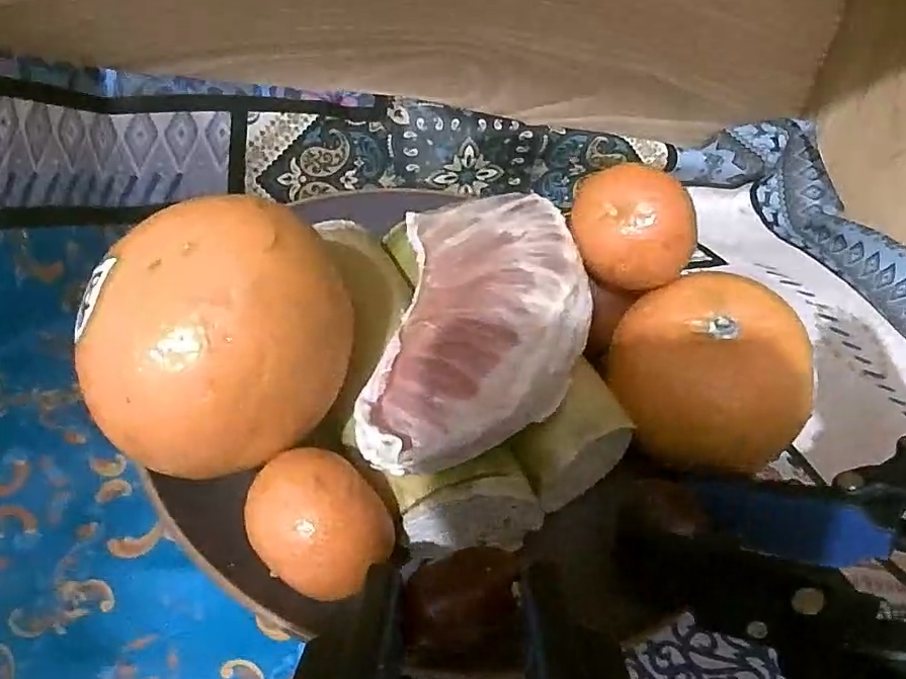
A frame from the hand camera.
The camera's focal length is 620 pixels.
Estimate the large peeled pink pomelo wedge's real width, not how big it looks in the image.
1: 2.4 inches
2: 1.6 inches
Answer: 2
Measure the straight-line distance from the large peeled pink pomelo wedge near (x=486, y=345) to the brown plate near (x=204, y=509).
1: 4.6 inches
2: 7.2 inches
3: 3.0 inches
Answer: 3
